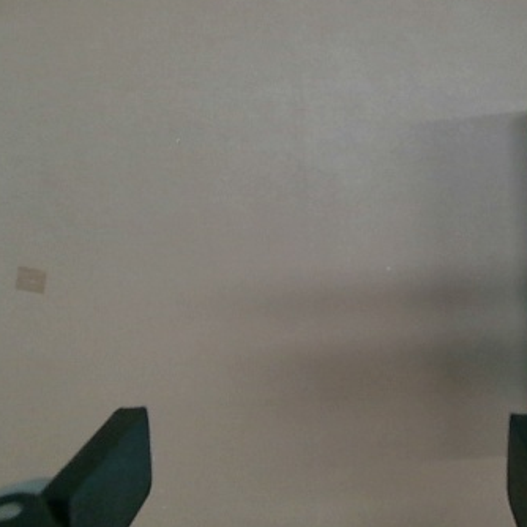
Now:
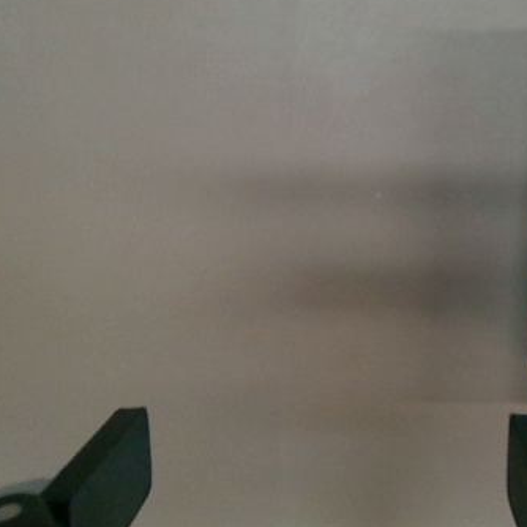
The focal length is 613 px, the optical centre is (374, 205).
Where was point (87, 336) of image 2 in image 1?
hidden
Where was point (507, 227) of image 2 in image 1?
[505, 287]
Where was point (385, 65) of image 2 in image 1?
[383, 155]
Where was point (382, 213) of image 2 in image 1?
[393, 285]
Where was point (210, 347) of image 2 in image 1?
[246, 424]
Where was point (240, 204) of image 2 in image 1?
[266, 287]
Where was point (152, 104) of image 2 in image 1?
[184, 207]
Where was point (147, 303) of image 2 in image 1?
[187, 387]
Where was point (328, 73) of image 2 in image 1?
[335, 166]
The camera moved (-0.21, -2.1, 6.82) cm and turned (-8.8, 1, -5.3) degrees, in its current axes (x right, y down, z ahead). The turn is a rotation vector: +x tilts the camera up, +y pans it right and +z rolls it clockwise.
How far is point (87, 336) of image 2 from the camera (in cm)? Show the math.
Match in image 1: hidden, so can't triangulate
Depth by eye ~ 55.9 cm
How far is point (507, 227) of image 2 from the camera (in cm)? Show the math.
Match in image 1: (505, 287)
Lens distortion: small
Corrected for the turn = (505, 287) rotated by (8.8, -1, 5.3) degrees = (489, 203)
Parallax in y = 203 - 227 = -24 px
Pixels from centre = 203 - 205 = -2 px
Depth = (focal length * move down - pixels from centre * move ahead) / parallax = (613 * (-2.1) - (-2) * 6.82) / (-24) = (-1287.3 - (-13.64)) / (-24) = -1273.66 / (-24) = 53.1 cm
